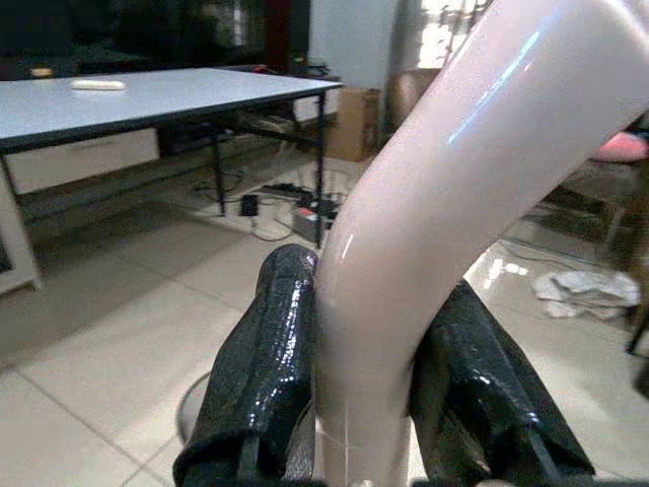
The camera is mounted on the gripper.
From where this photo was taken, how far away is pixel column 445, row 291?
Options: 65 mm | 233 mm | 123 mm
65 mm

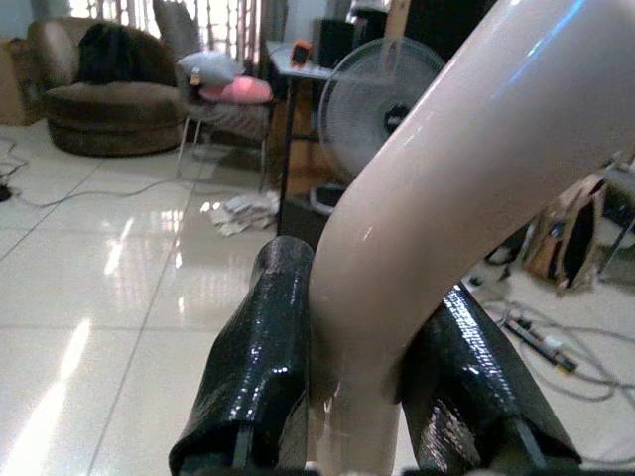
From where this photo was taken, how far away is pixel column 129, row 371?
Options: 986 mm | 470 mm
986 mm

